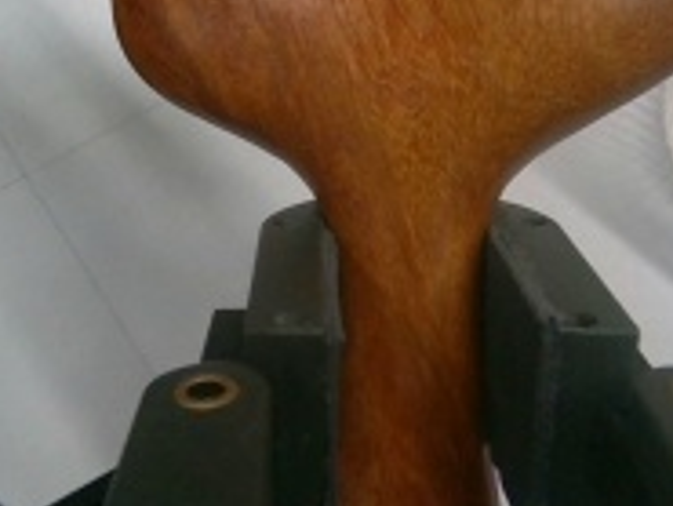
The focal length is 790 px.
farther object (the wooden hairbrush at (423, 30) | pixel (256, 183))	pixel (256, 183)
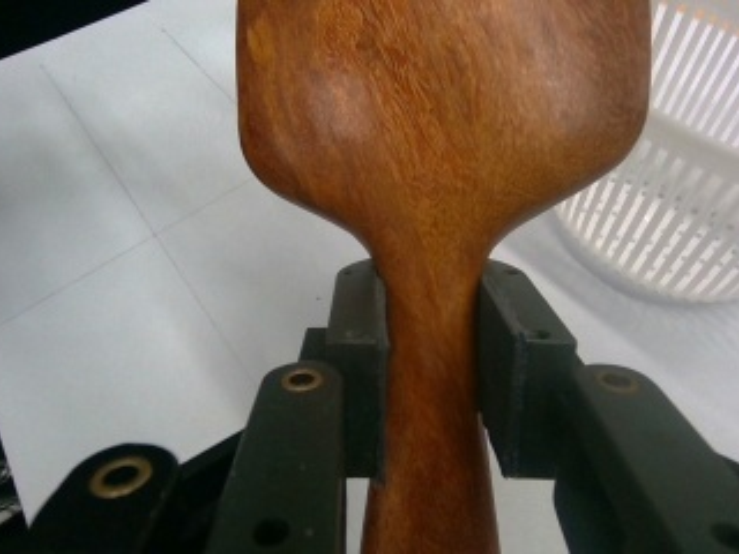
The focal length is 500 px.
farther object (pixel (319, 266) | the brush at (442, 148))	pixel (319, 266)
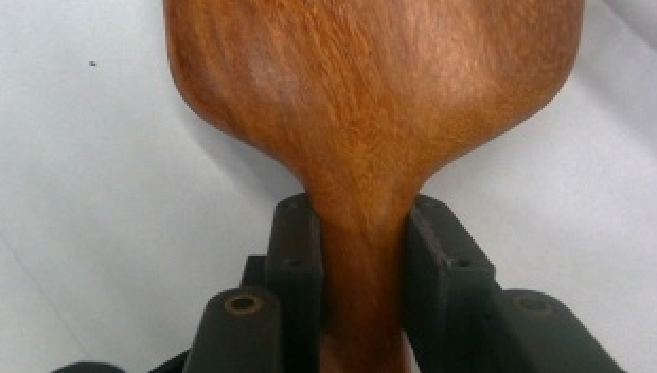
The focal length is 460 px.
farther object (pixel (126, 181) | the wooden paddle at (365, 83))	pixel (126, 181)
